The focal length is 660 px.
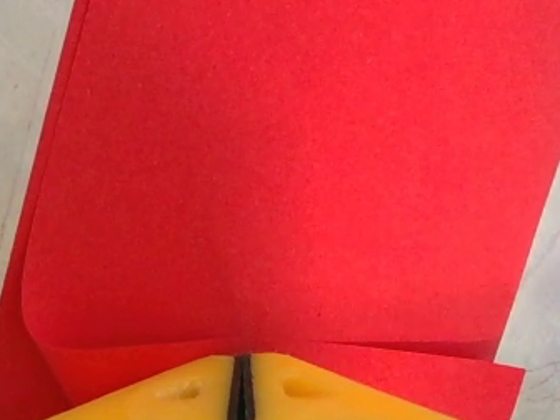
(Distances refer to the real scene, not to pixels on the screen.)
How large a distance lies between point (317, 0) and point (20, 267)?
5.2 centimetres

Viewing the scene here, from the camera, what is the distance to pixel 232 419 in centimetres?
7.6

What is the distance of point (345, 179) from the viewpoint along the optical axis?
10.1 cm

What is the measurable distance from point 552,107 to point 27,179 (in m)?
0.10

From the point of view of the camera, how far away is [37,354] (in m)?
0.08

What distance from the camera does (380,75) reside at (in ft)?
0.33

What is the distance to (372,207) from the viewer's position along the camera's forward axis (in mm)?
107

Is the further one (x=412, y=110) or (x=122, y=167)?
(x=412, y=110)

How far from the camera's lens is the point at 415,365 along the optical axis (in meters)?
0.12

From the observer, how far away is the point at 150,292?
0.09m

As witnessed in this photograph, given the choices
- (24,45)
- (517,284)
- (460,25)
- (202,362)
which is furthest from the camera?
(517,284)

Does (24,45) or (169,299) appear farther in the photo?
(169,299)

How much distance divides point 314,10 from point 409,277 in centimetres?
5.0

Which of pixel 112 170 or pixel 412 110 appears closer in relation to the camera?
pixel 112 170

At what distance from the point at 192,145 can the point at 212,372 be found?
0.03 m

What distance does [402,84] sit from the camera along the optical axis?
4.05 inches

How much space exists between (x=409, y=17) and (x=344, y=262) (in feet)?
0.13

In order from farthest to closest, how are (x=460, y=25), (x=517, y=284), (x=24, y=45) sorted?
(x=517, y=284)
(x=460, y=25)
(x=24, y=45)

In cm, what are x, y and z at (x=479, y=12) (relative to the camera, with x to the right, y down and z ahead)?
(3.3, -3.3, 10.8)

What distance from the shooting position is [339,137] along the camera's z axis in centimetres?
9.8

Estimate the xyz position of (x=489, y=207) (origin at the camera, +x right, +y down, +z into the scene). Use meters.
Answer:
(0.038, -0.001, 0.124)

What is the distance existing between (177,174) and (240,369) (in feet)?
0.09

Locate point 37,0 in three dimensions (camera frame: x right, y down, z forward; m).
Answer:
(-0.025, -0.022, 0.065)
